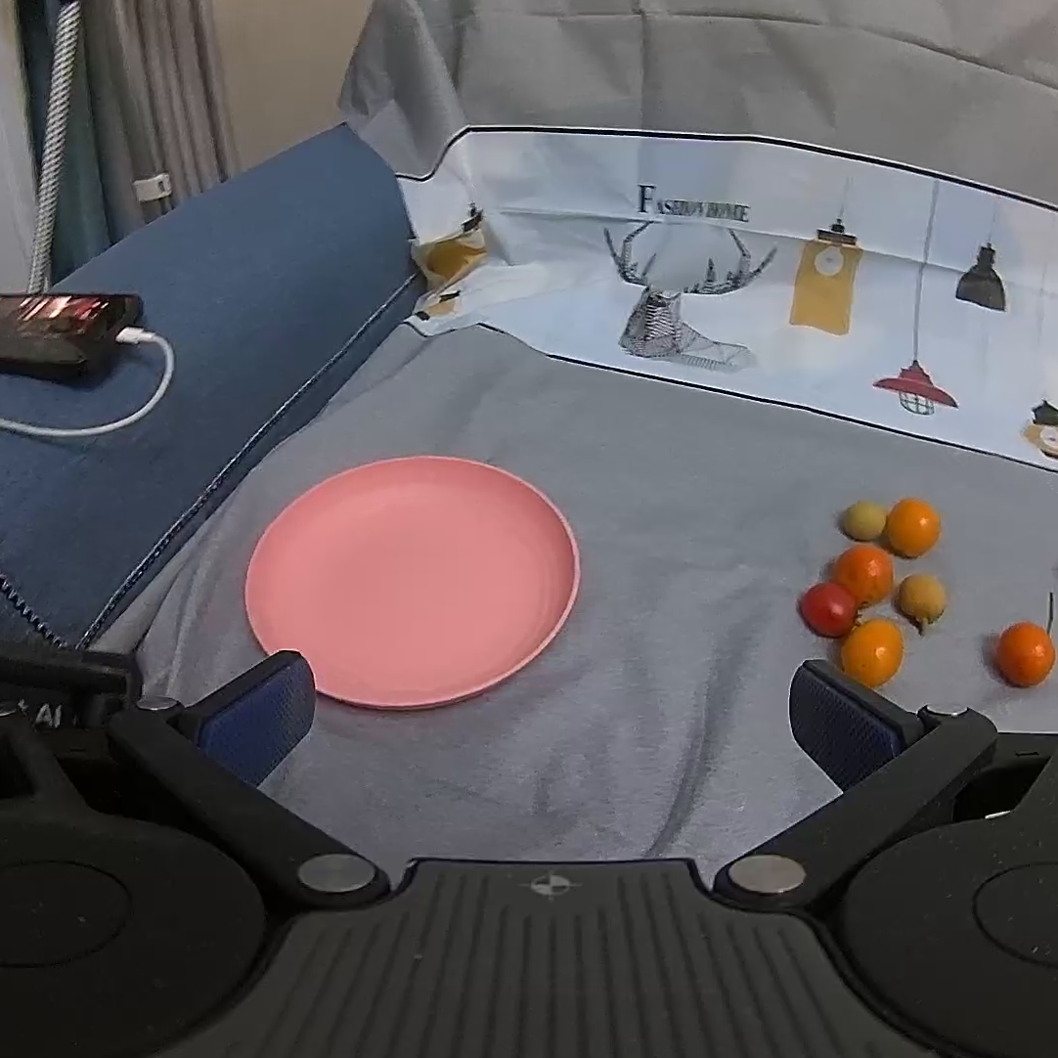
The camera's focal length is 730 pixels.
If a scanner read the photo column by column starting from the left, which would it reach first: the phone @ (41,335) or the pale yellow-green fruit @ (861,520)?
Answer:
the phone
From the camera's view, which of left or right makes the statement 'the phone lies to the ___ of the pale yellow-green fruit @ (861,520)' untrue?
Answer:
right
